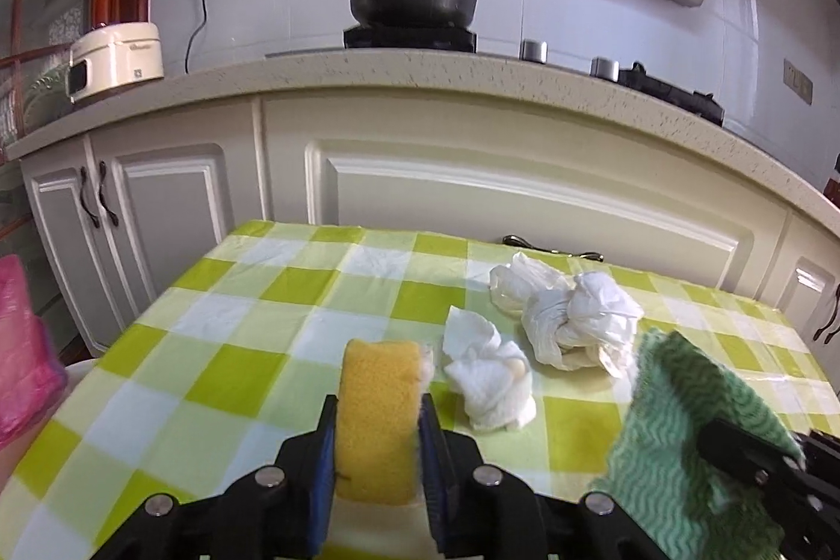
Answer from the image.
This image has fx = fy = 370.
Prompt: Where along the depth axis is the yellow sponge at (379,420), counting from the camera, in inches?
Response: 4

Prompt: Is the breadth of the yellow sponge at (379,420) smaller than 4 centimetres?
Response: yes

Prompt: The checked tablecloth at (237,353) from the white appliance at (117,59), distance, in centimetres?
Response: 91

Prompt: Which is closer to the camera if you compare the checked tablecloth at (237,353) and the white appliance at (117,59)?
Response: checked tablecloth

